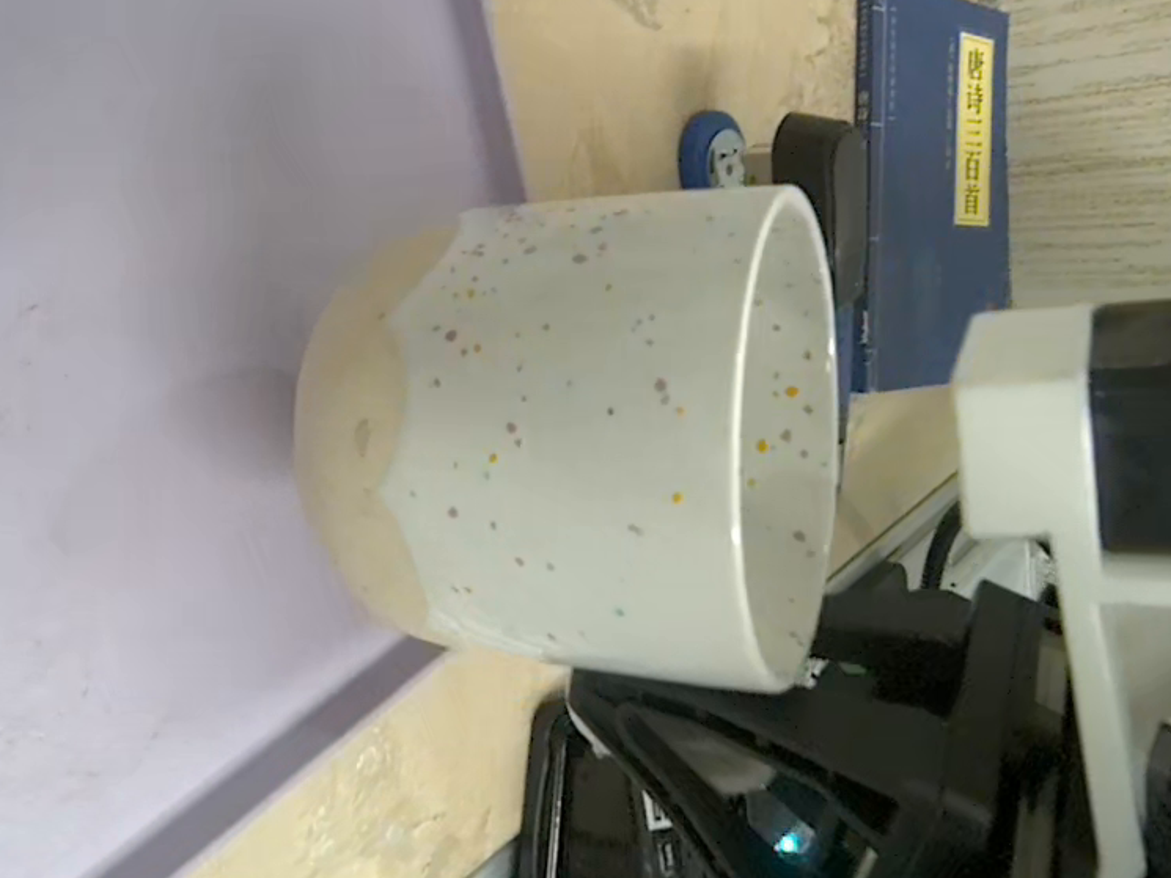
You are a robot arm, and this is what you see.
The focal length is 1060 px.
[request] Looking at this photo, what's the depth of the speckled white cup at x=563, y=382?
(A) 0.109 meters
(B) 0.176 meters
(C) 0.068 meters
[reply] B
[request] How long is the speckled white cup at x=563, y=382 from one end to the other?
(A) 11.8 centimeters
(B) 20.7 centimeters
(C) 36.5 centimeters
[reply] A
